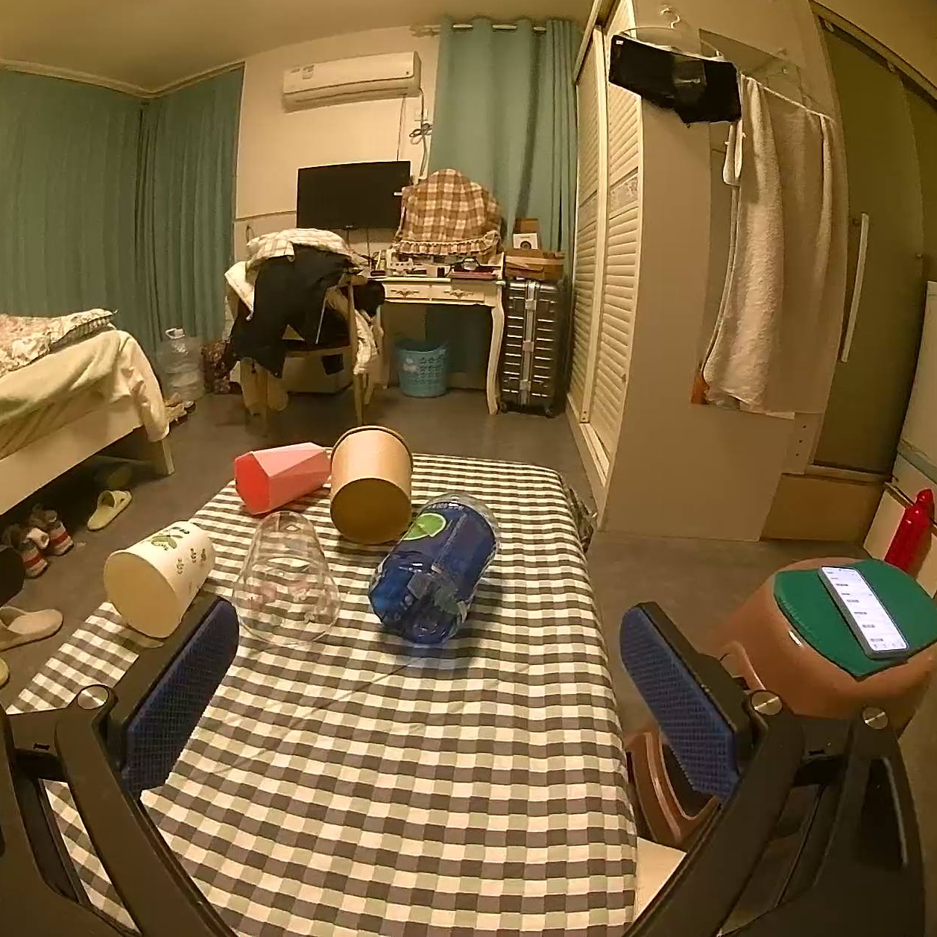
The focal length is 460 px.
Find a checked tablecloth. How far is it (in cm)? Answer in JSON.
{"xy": [401, 750], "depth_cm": 22.1}
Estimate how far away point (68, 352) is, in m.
1.05
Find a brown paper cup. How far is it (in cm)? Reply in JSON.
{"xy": [373, 483], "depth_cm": 39.0}
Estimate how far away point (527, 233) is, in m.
2.37
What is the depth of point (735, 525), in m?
1.29
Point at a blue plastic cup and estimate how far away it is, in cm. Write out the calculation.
Position in the image: (435, 568)
Opposite edges: (396, 544), (475, 591)
Apparent span = √((475 - 396)² + (591 - 544)²) = 92 px
True span ≈ 6.2 cm
Depth = focal length · true span / apparent span = 460 · 6.2 / 92 = 31.0 cm
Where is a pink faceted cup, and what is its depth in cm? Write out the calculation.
Position in the image: (282, 475)
Opposite edges: (278, 447), (288, 504)
Apparent span = √((288 - 278)² + (504 - 447)²) = 58 px
True span ≈ 6.0 cm
Depth = focal length · true span / apparent span = 460 · 6.0 / 58 = 47.6 cm
